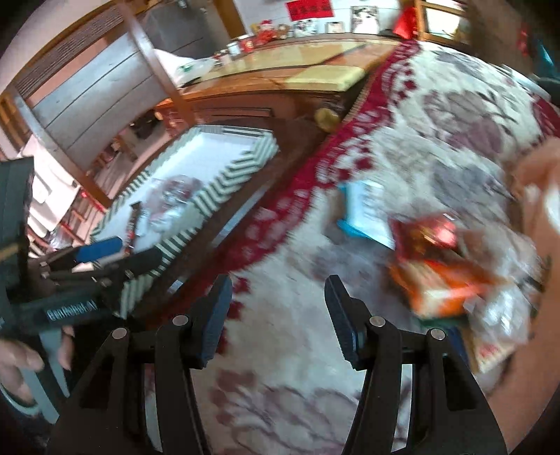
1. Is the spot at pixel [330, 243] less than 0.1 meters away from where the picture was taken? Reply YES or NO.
NO
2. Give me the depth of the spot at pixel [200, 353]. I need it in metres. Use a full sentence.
The distance from the camera to the spot at pixel [200, 353] comes out to 0.063 meters.
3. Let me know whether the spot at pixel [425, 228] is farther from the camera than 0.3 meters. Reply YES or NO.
NO
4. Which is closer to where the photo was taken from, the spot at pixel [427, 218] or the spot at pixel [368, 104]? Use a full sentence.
In the depth comparison of the spot at pixel [427, 218] and the spot at pixel [368, 104], the closer one is the spot at pixel [427, 218].
